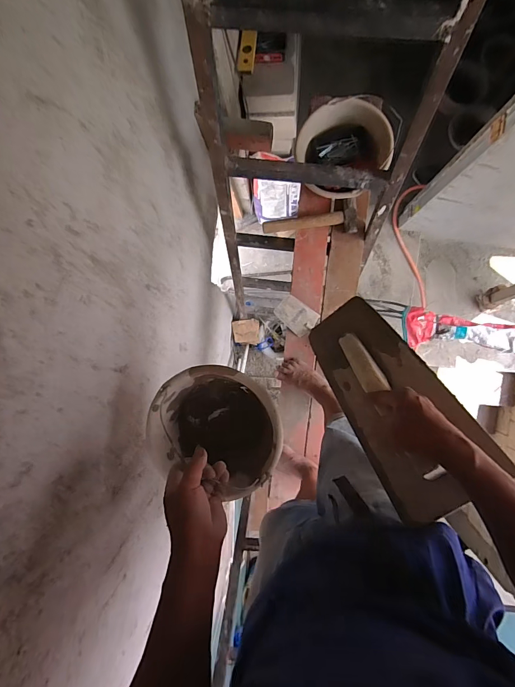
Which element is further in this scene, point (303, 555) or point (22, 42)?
point (303, 555)

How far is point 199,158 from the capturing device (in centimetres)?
107.2

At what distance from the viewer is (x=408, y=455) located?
49.7cm

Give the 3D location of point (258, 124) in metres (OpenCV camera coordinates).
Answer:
(0.003, -0.741, 1.217)

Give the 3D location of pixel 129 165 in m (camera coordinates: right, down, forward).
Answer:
(-0.236, -0.328, 0.666)

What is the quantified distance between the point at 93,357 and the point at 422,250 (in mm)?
2257

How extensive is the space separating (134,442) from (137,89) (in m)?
0.71

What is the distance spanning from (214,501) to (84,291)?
373mm

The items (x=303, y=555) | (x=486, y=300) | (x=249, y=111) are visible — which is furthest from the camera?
(x=486, y=300)

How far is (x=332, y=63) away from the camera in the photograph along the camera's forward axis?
2220 millimetres

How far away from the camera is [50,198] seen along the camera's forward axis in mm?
463

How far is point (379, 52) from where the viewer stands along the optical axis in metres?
2.03

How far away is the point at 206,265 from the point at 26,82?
0.95m

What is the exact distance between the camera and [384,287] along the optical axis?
88.23 inches

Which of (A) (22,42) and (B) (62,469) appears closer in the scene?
(A) (22,42)

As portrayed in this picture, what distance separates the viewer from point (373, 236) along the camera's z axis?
3.588ft

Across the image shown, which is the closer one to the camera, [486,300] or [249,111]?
[249,111]

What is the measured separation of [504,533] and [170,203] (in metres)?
0.90

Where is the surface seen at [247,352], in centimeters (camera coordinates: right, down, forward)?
(-6.4, 5.6, 222.2)

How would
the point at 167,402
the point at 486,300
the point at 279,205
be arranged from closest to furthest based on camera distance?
the point at 167,402 → the point at 279,205 → the point at 486,300

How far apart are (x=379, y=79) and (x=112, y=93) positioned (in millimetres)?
2127

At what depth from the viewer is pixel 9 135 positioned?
393mm

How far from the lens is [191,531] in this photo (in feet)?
1.41
